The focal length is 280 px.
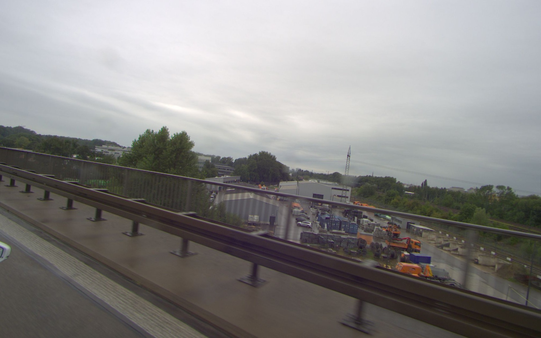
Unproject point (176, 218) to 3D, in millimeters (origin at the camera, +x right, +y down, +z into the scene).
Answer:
(-12225, 5126, 35563)

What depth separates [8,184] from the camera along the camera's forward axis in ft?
29.4

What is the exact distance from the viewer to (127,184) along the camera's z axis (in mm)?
6761

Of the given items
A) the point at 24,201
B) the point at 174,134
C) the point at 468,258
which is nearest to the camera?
the point at 24,201

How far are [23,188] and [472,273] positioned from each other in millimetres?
67945

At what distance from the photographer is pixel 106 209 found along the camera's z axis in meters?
4.72

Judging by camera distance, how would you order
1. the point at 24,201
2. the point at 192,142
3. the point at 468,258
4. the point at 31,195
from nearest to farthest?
the point at 24,201 < the point at 31,195 < the point at 192,142 < the point at 468,258

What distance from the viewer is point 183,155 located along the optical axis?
116 feet

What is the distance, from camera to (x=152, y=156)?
34.5 m

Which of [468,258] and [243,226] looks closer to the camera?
[243,226]

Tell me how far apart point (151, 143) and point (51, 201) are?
1172 inches

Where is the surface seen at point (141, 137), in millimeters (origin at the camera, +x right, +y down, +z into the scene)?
(-17496, -5097, 37376)

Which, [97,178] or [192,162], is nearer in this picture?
[97,178]

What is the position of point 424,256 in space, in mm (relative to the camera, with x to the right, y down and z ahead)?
(29501, 14880, 53567)

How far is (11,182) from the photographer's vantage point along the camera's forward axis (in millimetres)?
8466

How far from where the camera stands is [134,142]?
3616 centimetres

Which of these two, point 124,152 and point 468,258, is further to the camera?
point 468,258

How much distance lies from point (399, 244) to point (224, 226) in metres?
39.7

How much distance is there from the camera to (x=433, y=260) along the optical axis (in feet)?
199

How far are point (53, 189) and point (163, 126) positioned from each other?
31.8m

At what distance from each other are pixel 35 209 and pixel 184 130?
1348 inches

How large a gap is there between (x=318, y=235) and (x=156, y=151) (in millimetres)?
39604

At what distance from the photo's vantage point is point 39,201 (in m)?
6.88
